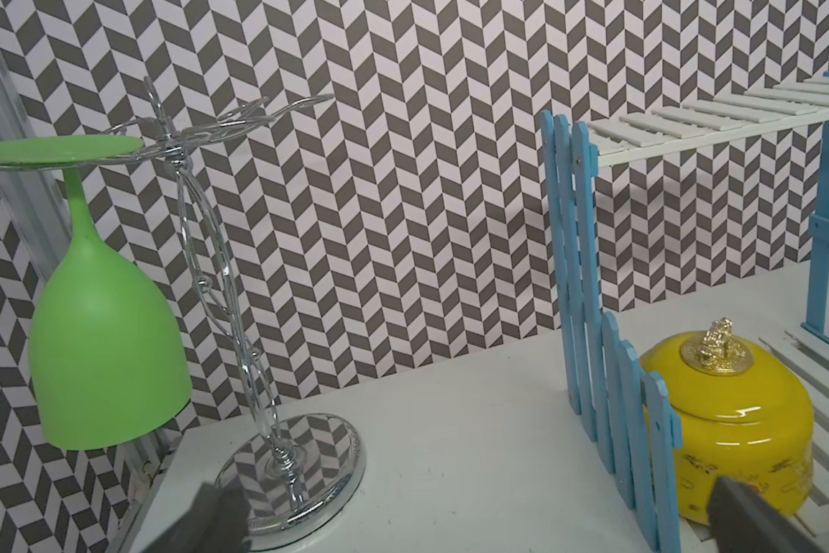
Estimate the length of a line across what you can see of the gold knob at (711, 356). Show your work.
Physical span ≈ 3.9 cm
Edges: (694, 368), (738, 338)
Apparent span = √((738 − 694)² + (368 − 338)²) = 53 px
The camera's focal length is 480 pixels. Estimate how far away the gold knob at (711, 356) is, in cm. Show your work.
Distance from the camera = focal length × physical span ÷ apparent span = 480 × 3.9 ÷ 53 = 35.3 cm
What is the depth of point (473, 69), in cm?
55.6
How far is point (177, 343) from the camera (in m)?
0.340
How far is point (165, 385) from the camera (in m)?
0.325
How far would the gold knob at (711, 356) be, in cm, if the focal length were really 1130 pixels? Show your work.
Distance from the camera = focal length × physical span ÷ apparent span = 1130 × 3.9 ÷ 53 = 83.2 cm
